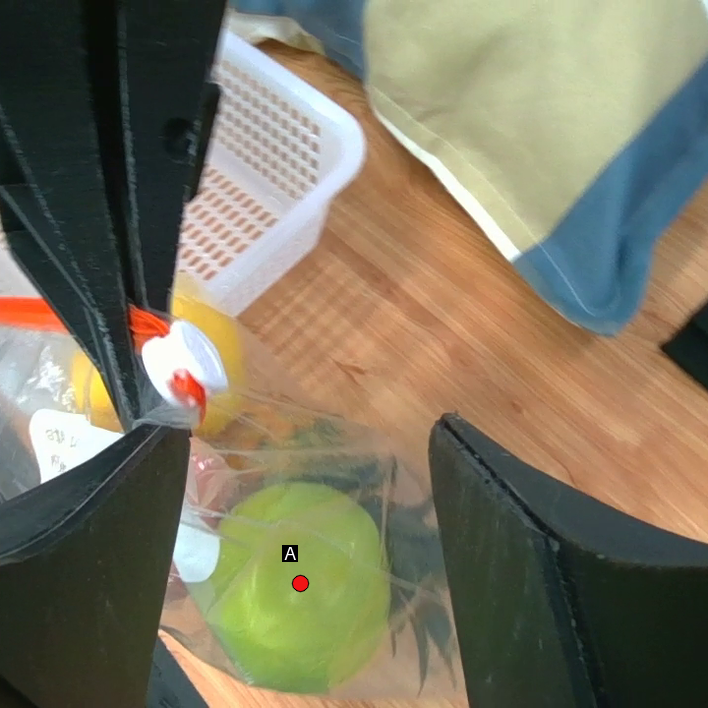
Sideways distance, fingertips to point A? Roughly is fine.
2 mm to the left.
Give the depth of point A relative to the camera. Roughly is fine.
225 mm.
